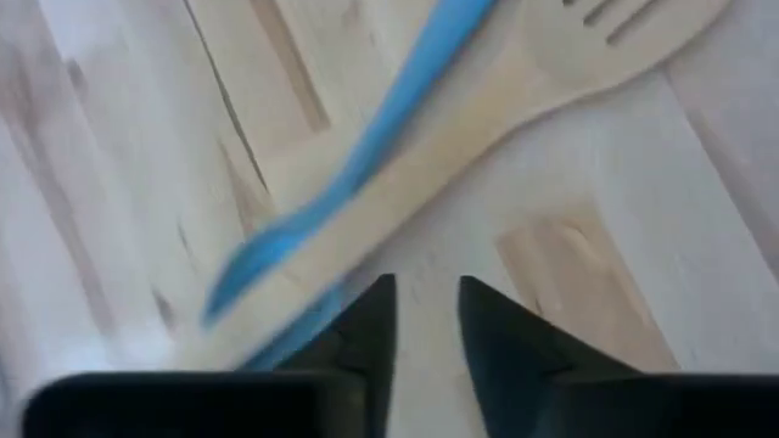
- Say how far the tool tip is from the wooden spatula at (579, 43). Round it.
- 12cm
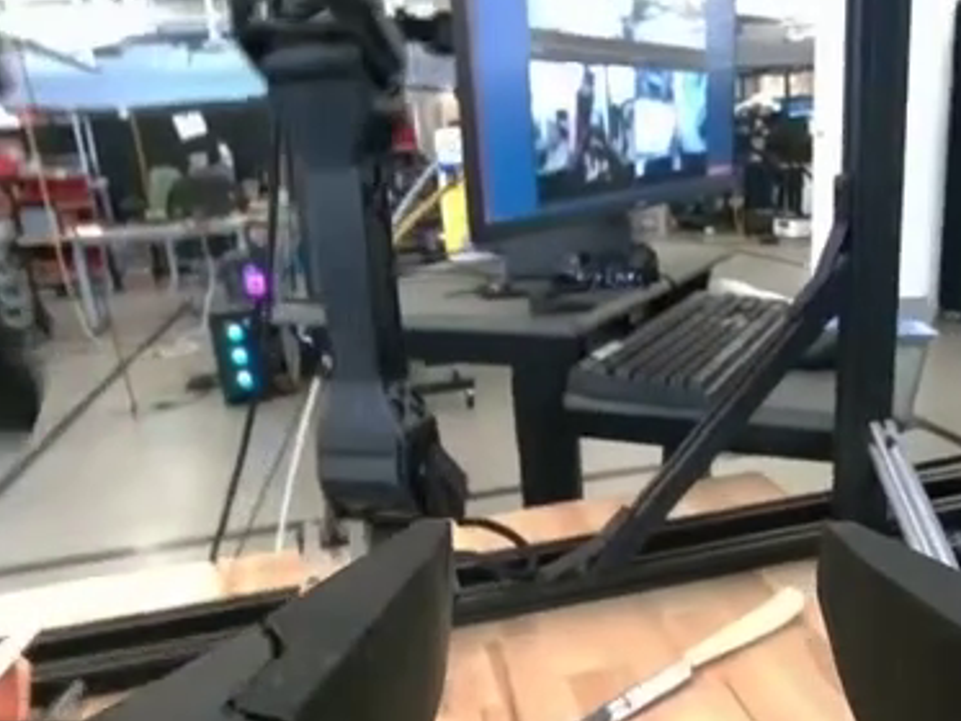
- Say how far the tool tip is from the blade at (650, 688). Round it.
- 44cm
